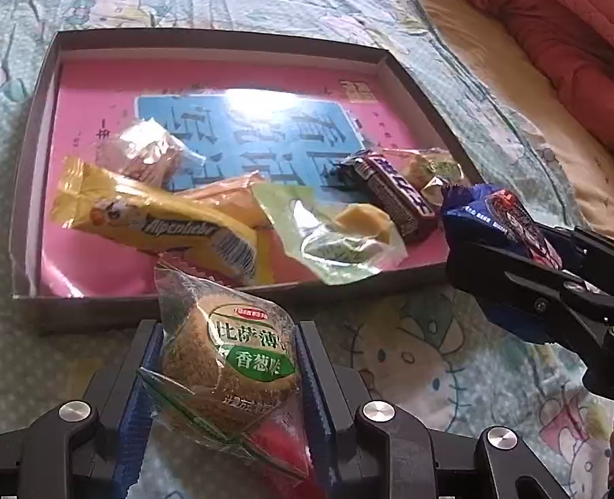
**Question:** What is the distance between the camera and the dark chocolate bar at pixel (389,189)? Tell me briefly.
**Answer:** 26.7 centimeters from the camera.

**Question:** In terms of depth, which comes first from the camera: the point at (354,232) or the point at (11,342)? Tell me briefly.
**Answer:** I'd say the point at (11,342).

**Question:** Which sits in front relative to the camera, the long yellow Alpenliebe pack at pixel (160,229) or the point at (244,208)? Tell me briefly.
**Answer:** That would be the long yellow Alpenliebe pack at pixel (160,229).

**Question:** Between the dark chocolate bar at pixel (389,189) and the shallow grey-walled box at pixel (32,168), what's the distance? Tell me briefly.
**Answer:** My estimate is 21.7 centimeters.

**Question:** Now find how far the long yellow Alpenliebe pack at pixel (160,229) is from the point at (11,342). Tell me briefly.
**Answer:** I get 8.7 centimeters.

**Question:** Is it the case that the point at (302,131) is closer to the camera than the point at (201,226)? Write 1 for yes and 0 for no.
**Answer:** 0

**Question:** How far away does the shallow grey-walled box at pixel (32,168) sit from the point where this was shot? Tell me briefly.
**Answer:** Approximately 18.8 centimeters.

